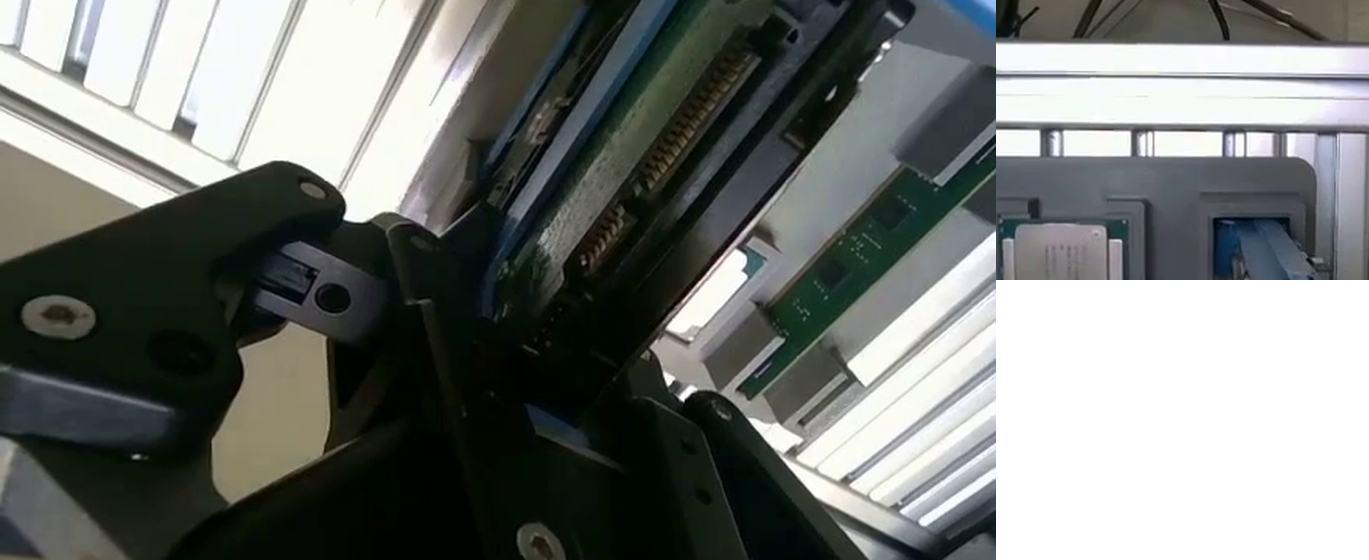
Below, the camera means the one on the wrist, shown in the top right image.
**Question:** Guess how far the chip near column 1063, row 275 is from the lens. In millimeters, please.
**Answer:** about 236 mm

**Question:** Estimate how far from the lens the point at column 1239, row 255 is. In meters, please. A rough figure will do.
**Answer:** about 0.21 m

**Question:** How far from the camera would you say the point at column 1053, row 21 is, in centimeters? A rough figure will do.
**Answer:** about 107 cm

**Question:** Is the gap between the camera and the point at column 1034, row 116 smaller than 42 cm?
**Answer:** yes

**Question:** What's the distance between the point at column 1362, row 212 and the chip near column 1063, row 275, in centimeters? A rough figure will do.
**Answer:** about 13 cm

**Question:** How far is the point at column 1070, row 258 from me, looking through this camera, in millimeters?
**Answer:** about 236 mm

